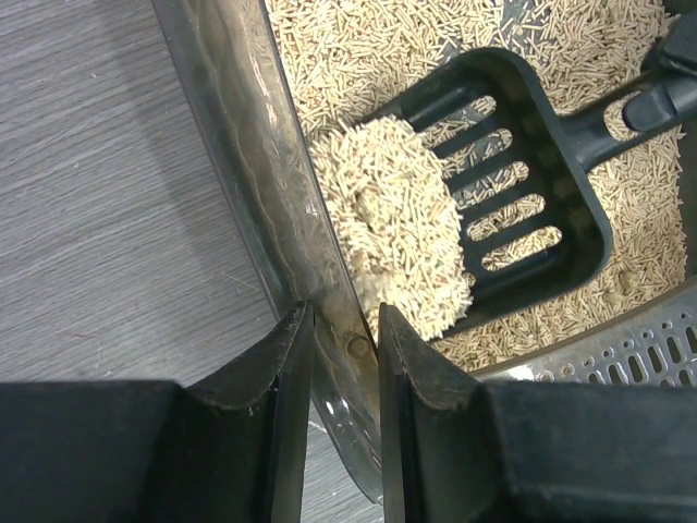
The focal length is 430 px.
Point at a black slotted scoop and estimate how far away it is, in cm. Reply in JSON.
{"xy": [558, 147], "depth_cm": 16.0}
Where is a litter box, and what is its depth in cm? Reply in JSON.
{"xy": [221, 44], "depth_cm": 13.8}
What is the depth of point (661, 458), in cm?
3.1
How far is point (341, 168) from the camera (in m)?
0.191
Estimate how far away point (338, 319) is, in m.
0.153
